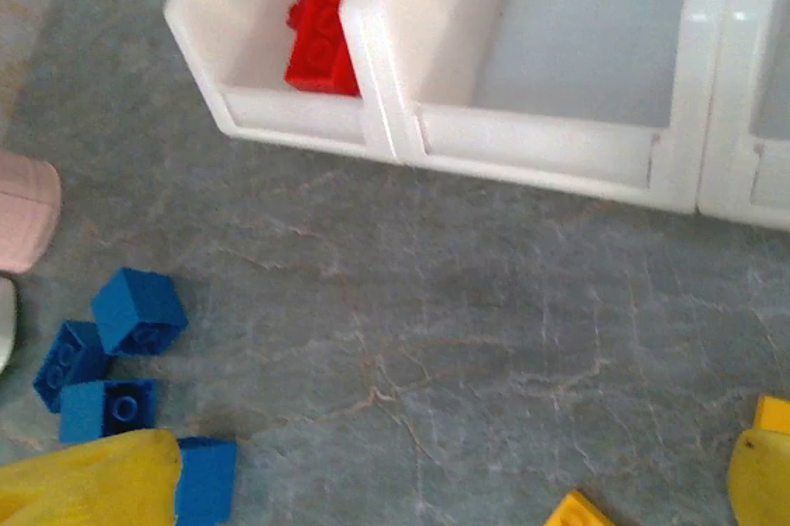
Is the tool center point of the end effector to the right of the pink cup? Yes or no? yes
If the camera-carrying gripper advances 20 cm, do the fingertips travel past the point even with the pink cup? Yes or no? no
